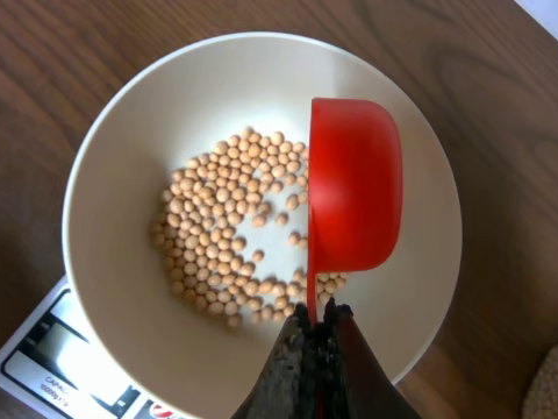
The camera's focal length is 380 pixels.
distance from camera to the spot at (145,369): 15.0 centimetres
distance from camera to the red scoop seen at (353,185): 9.8 centimetres
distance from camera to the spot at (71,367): 21.5 centimetres
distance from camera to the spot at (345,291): 22.0 centimetres
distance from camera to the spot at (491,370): 27.4 centimetres
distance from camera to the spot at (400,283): 19.4 centimetres
